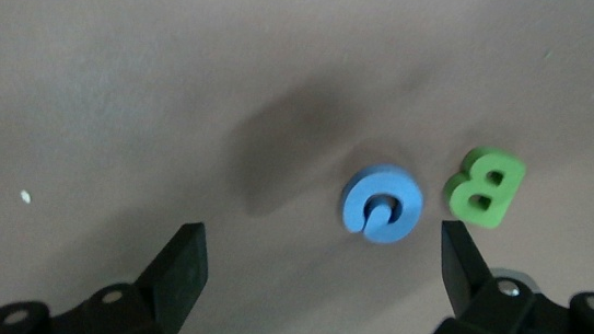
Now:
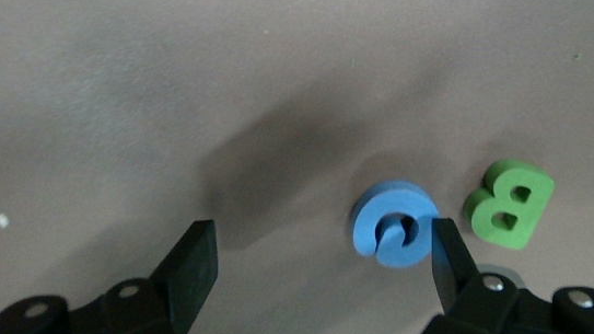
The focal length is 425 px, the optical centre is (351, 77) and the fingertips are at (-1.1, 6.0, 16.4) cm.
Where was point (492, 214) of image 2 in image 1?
[469, 195]
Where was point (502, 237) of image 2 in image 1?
[478, 216]
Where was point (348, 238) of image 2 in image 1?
[339, 216]
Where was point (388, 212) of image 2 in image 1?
[376, 193]
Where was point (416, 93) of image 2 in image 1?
[402, 86]
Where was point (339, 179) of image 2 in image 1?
[332, 163]
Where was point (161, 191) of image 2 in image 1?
[170, 171]
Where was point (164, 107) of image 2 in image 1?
[174, 95]
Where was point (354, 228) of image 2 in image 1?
[345, 207]
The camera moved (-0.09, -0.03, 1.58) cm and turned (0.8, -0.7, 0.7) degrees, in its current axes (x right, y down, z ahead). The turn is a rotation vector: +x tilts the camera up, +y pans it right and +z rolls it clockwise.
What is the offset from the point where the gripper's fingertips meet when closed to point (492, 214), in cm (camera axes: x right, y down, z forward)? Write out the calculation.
Match in image 1: (469, 195)
Lens distortion: small
Corrected for the turn = (469, 195) rotated by (-0.8, 0.7, -0.7) degrees = (477, 200)
Shift in x = 477 - 492 = -15 px
Pixels from centre = 477 - 351 = 126 px
Depth = (focal length × move right - pixels from centre × move ahead) / shift = (425 × (-0.09) - 126 × 1.58) / (-15) = (-38.25 - 199.08) / (-15) = -237.33 / (-15) = 15.8 cm
Right of the camera = (x - centre x) × depth / focal length = (492 - 351) × 15.8 / 425 = 5.2 cm
Down from the camera = (y - centre y) × depth / focal length = (214 - 77) × 15.8 / 425 = 5.1 cm
Offset = (right, down, depth) - fingertips = (5.2, 5.1, 15.8) - (-1.1, 6.0, 16.4) = (6.3, -0.9, -0.6) cm
Is that point where the fingertips would close? no
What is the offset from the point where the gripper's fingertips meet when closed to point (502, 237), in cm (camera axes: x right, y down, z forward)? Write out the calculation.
Match in image 1: (478, 216)
Lens distortion: small
Corrected for the turn = (478, 216) rotated by (-0.8, 0.7, -0.7) degrees = (486, 222)
Shift in x = 486 - 502 = -16 px
Pixels from centre = 486 - 351 = 135 px
Depth = (focal length × move right - pixels from centre × move ahead) / shift = (425 × (-0.09) - 135 × 1.58) / (-16) = (-38.25 - 213.3) / (-16) = -251.55 / (-16) = 15.7 cm
Right of the camera = (x - centre x) × depth / focal length = (502 - 351) × 15.7 / 425 = 5.6 cm
Down from the camera = (y - centre y) × depth / focal length = (237 - 77) × 15.7 / 425 = 5.9 cm
Offset = (right, down, depth) - fingertips = (5.6, 5.9, 15.7) - (-1.1, 6.0, 16.4) = (6.7, -0.1, -0.7) cm
Is that point where the fingertips would close? no
